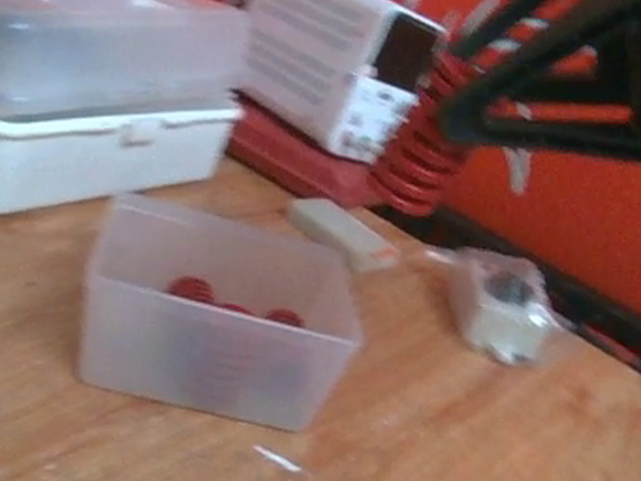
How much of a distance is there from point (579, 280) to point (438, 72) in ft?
1.78

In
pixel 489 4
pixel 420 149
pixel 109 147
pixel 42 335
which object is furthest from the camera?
pixel 489 4

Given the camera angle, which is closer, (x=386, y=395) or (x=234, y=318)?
(x=234, y=318)

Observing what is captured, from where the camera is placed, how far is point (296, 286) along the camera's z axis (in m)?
0.47

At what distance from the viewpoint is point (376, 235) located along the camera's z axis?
66.4cm

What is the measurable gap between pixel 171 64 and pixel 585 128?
0.39 meters

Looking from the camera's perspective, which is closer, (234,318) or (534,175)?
(234,318)

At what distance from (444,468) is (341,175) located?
0.35 m

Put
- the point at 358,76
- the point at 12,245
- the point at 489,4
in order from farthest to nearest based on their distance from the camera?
1. the point at 489,4
2. the point at 358,76
3. the point at 12,245

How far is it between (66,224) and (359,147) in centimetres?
32.2

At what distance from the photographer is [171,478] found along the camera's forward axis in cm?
34.3

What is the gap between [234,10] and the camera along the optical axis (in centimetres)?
62.0

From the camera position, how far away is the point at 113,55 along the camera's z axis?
0.52 metres

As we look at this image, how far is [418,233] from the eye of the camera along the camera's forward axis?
803mm

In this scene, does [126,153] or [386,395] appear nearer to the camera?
[386,395]

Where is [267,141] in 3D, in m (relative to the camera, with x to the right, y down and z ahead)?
(-0.053, -0.096, 0.735)

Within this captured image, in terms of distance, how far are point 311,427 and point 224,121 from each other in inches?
12.89

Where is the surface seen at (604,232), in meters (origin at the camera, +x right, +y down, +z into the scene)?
(0.273, -0.006, 0.742)

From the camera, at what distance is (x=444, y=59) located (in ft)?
0.89

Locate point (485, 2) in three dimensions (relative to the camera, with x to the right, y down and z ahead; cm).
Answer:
(16.2, -23.3, 76.9)

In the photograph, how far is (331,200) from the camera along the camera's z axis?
705 millimetres

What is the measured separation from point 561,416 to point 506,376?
4.7 cm

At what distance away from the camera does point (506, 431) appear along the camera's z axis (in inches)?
19.22
